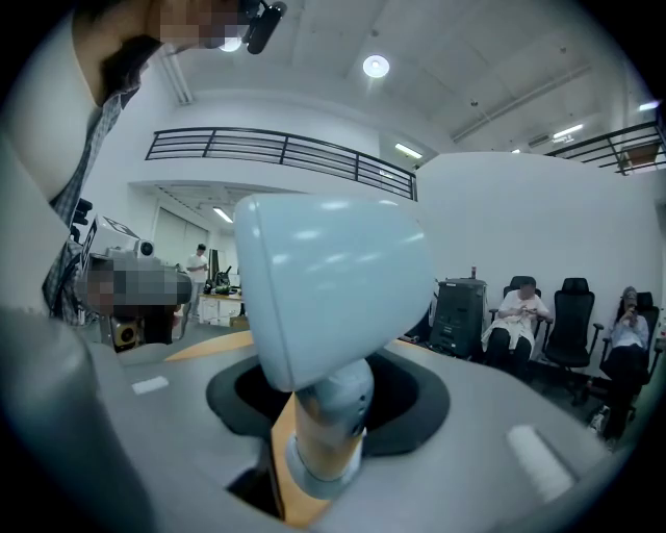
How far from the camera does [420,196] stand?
283.2cm

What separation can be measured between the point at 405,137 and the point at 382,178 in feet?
5.233

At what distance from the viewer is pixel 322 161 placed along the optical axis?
2522mm

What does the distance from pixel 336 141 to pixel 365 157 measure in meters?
0.676

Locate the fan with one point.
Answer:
[327,303]

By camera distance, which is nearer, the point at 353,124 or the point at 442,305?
the point at 442,305

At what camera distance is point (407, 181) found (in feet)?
10.018

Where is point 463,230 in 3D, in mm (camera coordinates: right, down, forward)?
(1986, -497, 1957)

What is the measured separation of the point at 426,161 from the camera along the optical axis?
4255 mm

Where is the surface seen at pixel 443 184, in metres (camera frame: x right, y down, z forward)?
(1.973, -1.395, 2.280)

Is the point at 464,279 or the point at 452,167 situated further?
the point at 452,167

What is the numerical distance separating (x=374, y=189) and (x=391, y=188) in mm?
626

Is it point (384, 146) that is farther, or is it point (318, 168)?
point (384, 146)

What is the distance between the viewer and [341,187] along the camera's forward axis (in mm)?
2463

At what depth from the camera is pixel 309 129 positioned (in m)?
2.522

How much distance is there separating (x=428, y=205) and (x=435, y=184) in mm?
419

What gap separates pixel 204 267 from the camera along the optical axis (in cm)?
269.7

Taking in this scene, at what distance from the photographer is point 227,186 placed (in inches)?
86.11
